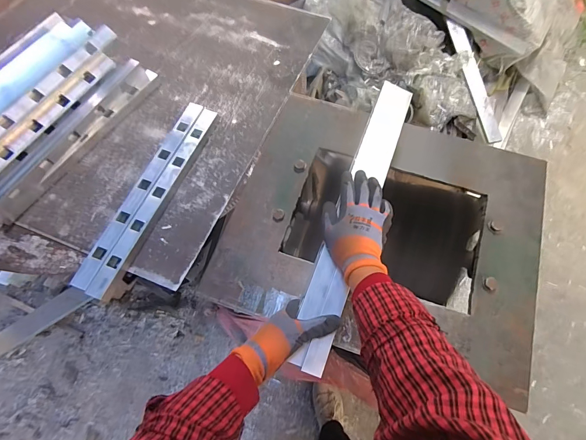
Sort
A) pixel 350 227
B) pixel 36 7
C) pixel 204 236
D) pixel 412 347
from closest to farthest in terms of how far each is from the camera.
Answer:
pixel 412 347 < pixel 350 227 < pixel 204 236 < pixel 36 7

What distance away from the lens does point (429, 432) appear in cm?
27.0

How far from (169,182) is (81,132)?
27.9 cm

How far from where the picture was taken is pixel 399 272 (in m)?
0.586

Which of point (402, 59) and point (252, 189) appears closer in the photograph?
point (252, 189)

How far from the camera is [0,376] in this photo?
1.270 m

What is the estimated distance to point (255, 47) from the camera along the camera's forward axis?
3.401 ft

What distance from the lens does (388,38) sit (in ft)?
4.415

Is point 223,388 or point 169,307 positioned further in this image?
point 169,307

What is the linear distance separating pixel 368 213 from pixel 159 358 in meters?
1.101

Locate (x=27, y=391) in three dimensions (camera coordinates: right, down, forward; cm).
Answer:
(-92.7, 60.1, 125.2)

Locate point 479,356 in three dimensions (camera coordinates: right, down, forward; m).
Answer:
(0.318, 0.232, 0.546)

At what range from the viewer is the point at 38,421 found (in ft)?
4.055

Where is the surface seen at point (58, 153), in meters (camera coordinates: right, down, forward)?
(-0.586, -0.169, 0.885)

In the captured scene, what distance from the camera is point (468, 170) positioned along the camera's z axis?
67.7 cm

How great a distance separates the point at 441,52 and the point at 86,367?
184.8 centimetres

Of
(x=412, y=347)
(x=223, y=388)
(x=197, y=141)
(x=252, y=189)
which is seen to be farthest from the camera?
(x=197, y=141)

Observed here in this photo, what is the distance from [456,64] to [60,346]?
6.345ft

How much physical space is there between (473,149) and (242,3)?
2.950ft

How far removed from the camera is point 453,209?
57.4 cm

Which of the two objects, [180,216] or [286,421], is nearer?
[180,216]

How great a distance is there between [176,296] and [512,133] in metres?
1.655

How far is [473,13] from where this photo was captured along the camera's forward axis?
4.638 ft
